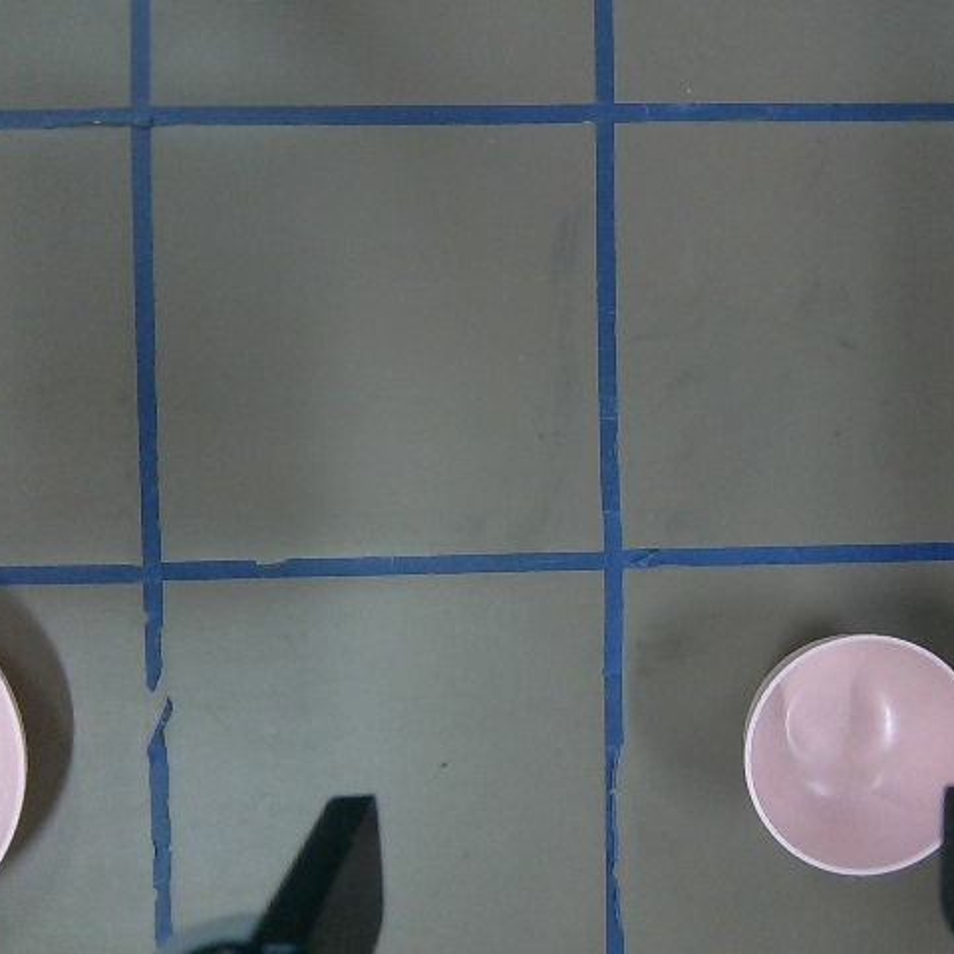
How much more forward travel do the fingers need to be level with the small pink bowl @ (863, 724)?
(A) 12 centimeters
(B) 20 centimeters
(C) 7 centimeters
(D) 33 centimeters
D
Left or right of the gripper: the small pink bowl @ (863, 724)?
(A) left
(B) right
B
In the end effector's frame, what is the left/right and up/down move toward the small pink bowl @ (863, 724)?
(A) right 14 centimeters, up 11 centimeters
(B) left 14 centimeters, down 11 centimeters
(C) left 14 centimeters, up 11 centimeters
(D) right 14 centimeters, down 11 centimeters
D
